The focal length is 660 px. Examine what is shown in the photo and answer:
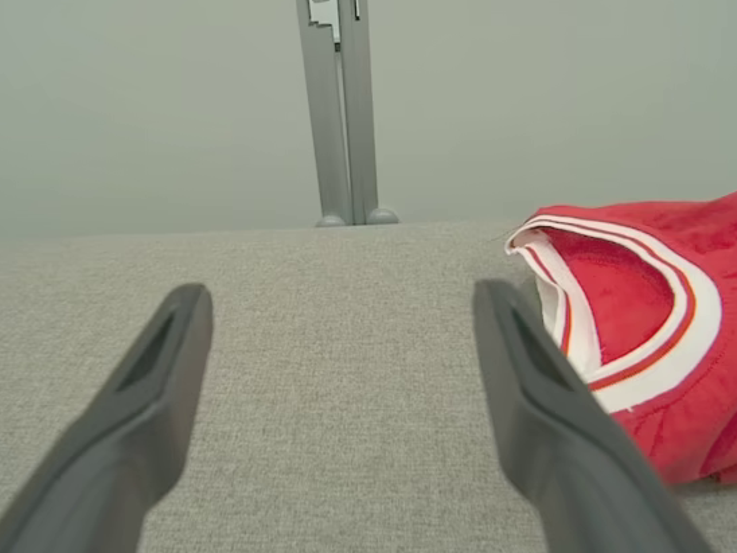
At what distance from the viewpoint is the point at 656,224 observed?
0.325 m

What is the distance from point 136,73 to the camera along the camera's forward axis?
2.012 feet

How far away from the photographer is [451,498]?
0.841 feet

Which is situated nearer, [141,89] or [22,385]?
[22,385]

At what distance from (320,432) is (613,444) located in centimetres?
21.8

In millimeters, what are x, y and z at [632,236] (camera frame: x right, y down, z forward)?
(122, -19, 317)

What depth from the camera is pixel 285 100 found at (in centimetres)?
62.7

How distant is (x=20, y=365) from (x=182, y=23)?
1.229ft

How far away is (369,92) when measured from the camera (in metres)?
0.620

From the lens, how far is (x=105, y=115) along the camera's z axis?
25.02 inches

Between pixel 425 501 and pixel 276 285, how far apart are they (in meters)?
0.174

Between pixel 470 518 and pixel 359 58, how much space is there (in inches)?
18.03

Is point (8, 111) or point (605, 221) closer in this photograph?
point (605, 221)

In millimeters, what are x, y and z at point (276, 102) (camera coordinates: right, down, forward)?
(-87, -167, 628)

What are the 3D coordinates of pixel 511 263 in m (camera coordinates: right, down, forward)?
(0.085, -0.008, 0.402)

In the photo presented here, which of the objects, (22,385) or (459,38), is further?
(459,38)

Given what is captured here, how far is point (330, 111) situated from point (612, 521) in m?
0.590

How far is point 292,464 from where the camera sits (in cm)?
27.2

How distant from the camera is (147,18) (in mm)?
586

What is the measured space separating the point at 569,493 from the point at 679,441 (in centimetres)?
18.3

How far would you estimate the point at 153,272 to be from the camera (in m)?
0.416
